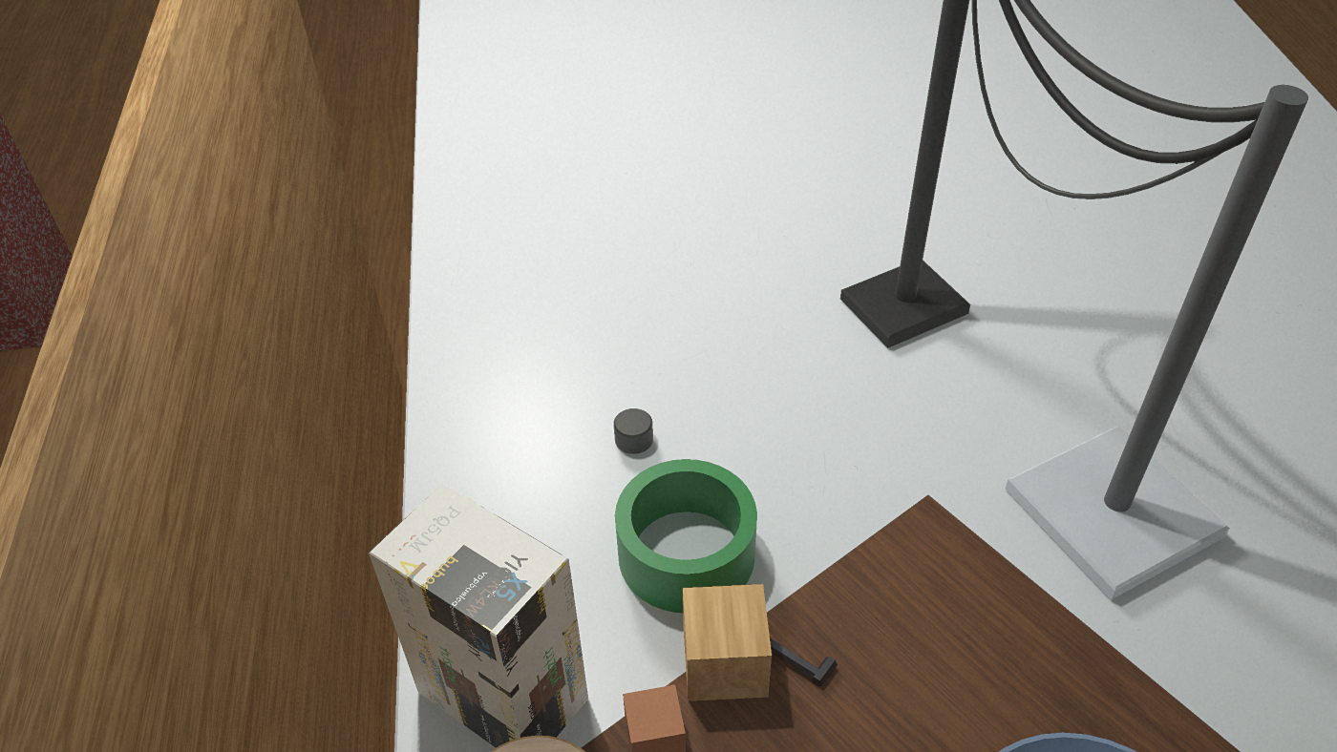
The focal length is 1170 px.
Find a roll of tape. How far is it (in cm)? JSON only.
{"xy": [683, 496], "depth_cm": 85.5}
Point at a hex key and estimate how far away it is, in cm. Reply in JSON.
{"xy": [803, 664], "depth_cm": 77.0}
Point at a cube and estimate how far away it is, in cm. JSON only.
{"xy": [654, 720], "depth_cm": 71.7}
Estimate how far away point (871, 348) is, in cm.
98.3
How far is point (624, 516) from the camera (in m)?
0.807
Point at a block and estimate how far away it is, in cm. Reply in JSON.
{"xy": [726, 642], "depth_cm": 73.2}
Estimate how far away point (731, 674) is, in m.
0.740
